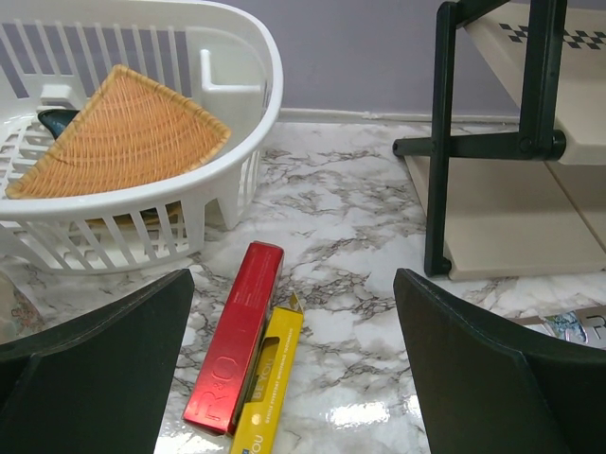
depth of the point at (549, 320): 16.2 in
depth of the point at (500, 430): 2.8 in
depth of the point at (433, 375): 4.2 in
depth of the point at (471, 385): 3.3 in
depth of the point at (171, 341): 5.1 in
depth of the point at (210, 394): 12.6 in
